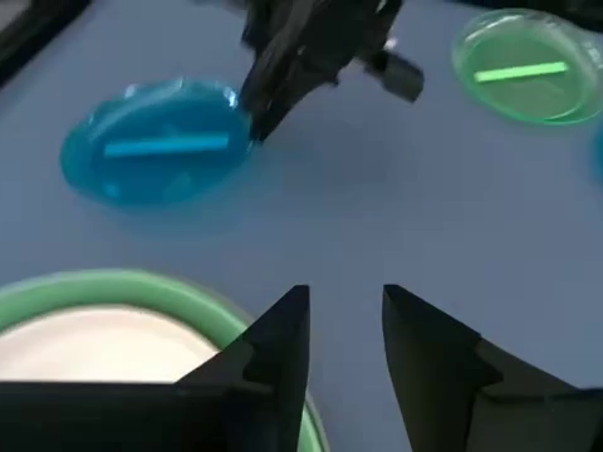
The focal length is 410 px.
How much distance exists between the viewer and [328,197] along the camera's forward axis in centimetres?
32.6

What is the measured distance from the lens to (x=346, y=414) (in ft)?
0.803

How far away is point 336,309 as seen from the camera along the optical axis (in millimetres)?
278

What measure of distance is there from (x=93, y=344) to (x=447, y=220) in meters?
0.262

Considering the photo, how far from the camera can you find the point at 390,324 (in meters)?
0.095

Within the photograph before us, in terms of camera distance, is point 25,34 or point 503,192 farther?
point 25,34

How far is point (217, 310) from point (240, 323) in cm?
1.5

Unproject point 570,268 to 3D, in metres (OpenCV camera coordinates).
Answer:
(0.205, 0.032, 0.305)

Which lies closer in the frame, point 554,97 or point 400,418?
point 400,418

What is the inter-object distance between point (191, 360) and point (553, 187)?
12.64 inches

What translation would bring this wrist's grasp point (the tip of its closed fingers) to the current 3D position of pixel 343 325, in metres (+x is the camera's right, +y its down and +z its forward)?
(0.017, 0.047, 0.164)

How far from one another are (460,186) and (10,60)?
0.430m

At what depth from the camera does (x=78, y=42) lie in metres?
0.414

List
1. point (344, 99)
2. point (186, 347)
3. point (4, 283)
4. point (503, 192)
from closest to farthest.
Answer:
point (186, 347)
point (4, 283)
point (503, 192)
point (344, 99)

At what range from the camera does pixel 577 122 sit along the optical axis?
15.17 inches

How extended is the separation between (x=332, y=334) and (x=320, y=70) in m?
0.174

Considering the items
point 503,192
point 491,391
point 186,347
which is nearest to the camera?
point 491,391

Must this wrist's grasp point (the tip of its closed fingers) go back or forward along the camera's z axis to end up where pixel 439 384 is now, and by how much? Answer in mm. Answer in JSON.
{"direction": "back", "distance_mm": 40}

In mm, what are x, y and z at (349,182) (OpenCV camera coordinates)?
(40, -36, 336)

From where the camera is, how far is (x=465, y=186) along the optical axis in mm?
340

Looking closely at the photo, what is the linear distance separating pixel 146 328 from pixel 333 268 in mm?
131

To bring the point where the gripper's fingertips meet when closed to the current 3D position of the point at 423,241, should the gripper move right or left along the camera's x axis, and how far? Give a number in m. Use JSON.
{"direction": "right", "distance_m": 0.082}

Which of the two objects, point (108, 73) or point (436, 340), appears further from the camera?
point (108, 73)

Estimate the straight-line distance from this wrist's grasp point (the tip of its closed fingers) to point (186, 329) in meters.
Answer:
0.149

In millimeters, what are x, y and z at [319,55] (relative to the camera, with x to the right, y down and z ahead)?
(12, -107, 257)

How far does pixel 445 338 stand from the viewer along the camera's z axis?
2.90 inches

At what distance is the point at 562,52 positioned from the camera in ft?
1.382
